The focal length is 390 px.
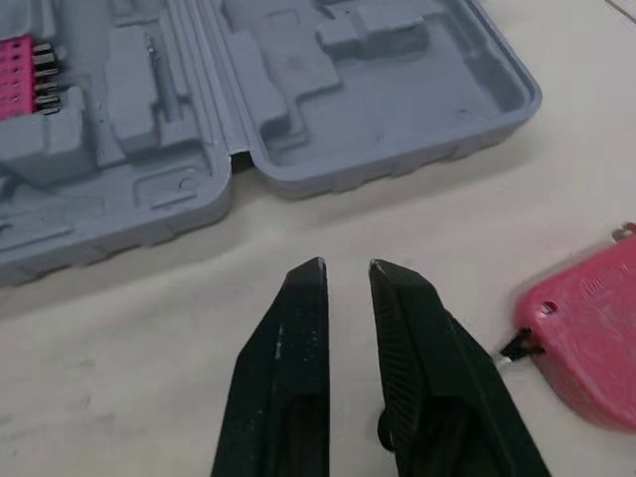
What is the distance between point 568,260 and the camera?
0.148 metres

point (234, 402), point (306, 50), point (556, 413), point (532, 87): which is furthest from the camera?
point (306, 50)

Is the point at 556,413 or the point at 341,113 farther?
the point at 341,113

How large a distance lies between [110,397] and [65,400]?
1.5 cm

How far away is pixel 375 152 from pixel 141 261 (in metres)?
0.095

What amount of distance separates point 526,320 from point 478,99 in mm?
98

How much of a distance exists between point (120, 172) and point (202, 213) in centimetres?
4.7

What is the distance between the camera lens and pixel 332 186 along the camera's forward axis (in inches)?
5.76

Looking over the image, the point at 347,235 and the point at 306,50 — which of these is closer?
the point at 347,235

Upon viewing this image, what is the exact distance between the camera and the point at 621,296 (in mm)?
125

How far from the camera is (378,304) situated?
87 mm

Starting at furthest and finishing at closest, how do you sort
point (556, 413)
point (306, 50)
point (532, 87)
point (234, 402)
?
point (306, 50) > point (532, 87) > point (556, 413) > point (234, 402)

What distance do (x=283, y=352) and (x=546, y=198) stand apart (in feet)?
0.462

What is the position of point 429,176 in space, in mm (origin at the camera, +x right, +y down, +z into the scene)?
(46, -28, 159)

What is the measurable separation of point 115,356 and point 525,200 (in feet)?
0.543

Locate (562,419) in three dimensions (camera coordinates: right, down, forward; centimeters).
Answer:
(8.1, 5.9, 12.8)

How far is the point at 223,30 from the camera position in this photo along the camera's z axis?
16.6 cm

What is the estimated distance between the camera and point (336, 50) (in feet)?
0.562

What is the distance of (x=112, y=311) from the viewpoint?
0.138 metres

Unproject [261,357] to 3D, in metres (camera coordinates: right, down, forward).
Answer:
(-0.009, 0.019, 0.064)

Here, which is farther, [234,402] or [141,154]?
[141,154]

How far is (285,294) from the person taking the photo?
0.078 metres

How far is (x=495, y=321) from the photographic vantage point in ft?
0.457
